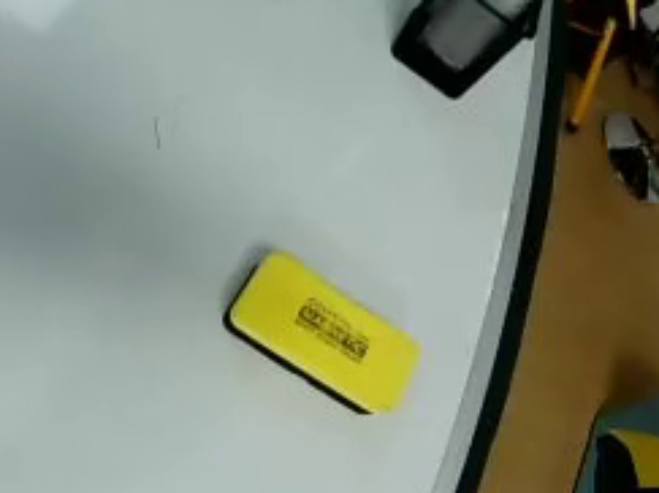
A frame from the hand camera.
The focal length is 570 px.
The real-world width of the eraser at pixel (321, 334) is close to 2.1 in.
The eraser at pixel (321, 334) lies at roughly 12.4 in from the camera.
